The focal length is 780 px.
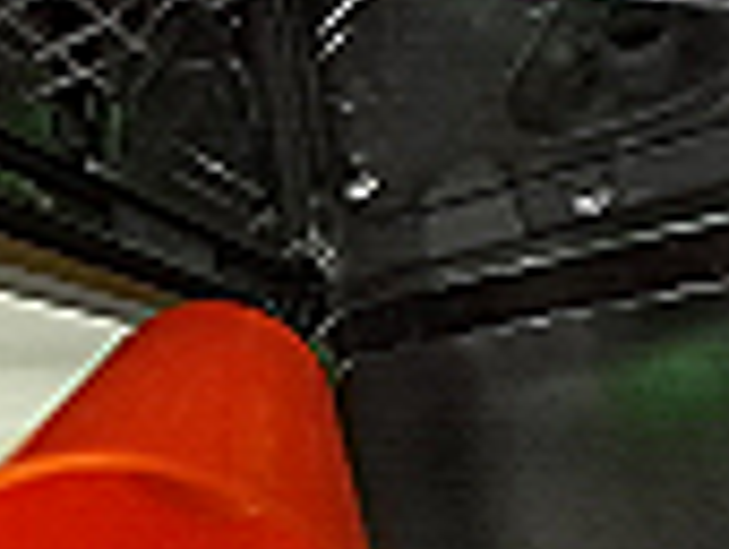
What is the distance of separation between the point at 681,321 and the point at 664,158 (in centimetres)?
20.0

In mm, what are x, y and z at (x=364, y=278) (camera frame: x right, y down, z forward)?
(-2, 5, 804)

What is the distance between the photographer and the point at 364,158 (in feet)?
2.793

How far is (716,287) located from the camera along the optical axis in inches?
23.30

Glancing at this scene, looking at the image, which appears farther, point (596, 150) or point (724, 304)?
point (596, 150)

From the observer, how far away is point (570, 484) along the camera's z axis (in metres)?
0.495

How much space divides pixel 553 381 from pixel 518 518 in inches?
4.74

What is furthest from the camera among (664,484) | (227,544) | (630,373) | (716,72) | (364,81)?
(364,81)

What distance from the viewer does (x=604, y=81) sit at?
2.514 ft

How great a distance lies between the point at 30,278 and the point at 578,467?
36.7 cm

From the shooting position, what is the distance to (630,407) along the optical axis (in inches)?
20.80

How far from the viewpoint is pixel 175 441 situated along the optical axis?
14.3 centimetres

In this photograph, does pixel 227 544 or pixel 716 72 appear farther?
pixel 716 72

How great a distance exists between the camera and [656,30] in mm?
758

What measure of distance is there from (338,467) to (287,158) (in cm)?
65.4

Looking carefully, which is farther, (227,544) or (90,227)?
(90,227)

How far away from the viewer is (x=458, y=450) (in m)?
0.553

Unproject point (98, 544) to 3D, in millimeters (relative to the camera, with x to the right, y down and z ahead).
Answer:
(-71, 73, 198)

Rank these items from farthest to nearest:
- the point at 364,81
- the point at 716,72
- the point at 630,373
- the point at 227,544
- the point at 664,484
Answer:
1. the point at 364,81
2. the point at 716,72
3. the point at 630,373
4. the point at 664,484
5. the point at 227,544

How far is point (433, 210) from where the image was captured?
0.805m

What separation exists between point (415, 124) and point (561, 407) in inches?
15.23

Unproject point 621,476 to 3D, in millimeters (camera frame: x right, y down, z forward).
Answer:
(149, 120, 486)

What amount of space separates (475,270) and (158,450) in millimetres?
630
